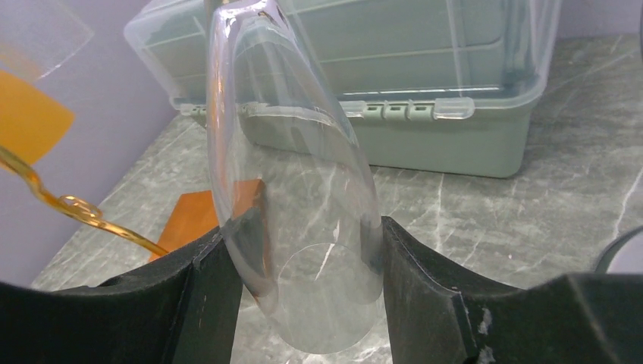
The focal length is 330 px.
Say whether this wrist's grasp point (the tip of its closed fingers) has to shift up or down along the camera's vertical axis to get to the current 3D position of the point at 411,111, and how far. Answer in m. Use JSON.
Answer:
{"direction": "up", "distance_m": 0.070}

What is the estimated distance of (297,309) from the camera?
0.138 metres

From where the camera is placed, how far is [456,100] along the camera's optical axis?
0.754 ft

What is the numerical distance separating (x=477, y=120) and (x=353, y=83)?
100mm

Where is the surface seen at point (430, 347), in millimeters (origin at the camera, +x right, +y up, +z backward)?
(22, -35, -69)

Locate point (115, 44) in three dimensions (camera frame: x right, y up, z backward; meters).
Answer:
(-0.397, 0.255, -0.611)

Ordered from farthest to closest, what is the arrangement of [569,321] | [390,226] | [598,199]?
[598,199] > [390,226] > [569,321]

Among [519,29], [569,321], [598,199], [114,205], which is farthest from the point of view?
[114,205]

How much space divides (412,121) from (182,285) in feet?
0.711

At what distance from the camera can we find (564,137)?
1.000ft

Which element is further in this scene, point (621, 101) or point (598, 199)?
point (621, 101)

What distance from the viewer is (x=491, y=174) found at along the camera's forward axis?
0.976 ft

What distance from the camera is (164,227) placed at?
0.474 meters

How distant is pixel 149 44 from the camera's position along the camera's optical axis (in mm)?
362

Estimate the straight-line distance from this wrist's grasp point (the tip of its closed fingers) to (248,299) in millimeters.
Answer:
232

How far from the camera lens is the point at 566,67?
353mm

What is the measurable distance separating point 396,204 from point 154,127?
57.1cm

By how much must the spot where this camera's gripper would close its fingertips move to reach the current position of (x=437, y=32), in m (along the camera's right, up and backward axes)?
(0.075, 0.112, -0.058)

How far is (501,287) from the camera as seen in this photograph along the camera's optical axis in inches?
2.77

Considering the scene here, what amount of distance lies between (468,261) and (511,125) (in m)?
0.114

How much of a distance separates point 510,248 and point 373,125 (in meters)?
0.151

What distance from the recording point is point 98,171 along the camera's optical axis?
0.610m

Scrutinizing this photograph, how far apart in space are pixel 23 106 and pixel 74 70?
0.333 m

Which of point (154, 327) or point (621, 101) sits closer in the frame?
point (154, 327)

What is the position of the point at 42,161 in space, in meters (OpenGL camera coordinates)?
(-0.475, 0.031, -0.542)

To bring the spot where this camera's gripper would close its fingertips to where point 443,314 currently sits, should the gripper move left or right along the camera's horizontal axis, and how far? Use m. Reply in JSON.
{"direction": "right", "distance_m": 0.027}

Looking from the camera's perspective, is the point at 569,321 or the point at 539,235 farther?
the point at 539,235
